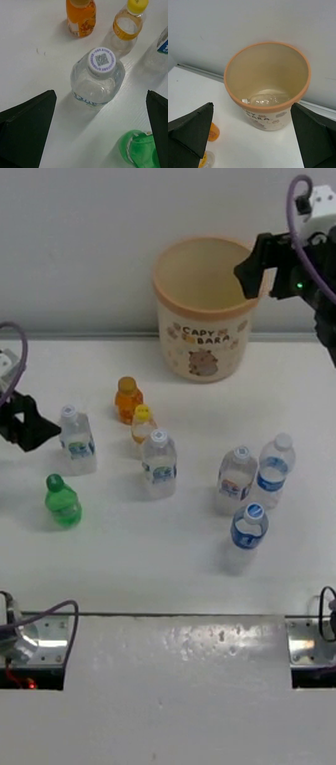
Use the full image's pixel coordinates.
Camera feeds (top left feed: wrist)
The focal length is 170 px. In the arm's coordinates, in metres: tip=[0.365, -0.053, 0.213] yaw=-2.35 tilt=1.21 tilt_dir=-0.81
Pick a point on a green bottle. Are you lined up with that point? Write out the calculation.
Green bottle: at (137, 154)
Spot straight below the gripper: (95, 117)
Offset right in the picture ≈ 0.056 m
Offset up in the picture ≈ -0.058 m
Picture right, in the arm's axes = (cos(yaw), sin(yaw)) = (cos(-2.35), sin(-2.35)) = (-0.703, -0.711)
Picture up, in the arm's axes = (-sin(yaw), cos(yaw)) = (0.711, -0.703)
Move = offset right · picture right + offset up · picture up = 0.056 · (-0.703, -0.711) + (-0.058) · (0.711, -0.703) = (-0.081, 0.001) m
New position = tip + move = (0.365, -0.053) + (-0.081, 0.001) = (0.284, -0.052) m
Length of the move = √((-0.081)² + 0.001²) = 0.081 m
Lined up (within 0.02 m)? 0.081 ≥ 0.02, so no
